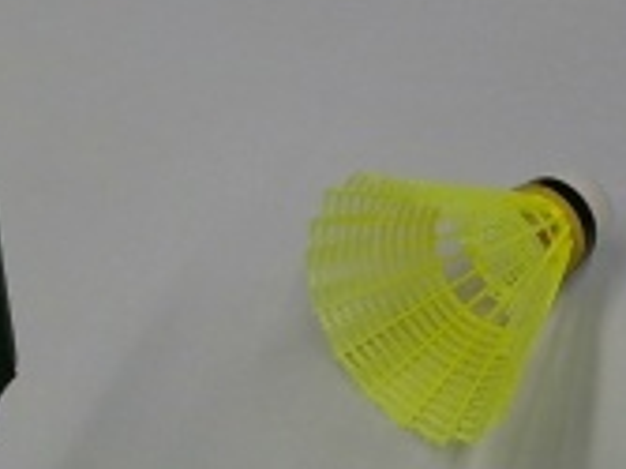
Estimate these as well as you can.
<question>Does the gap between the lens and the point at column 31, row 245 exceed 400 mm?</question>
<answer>No.</answer>
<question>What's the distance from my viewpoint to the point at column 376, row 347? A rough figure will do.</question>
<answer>About 214 mm.</answer>
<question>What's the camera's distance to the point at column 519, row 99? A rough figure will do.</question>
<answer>About 282 mm.</answer>
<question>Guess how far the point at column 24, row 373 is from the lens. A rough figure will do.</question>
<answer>About 230 mm.</answer>
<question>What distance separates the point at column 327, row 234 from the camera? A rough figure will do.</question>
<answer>About 207 mm.</answer>
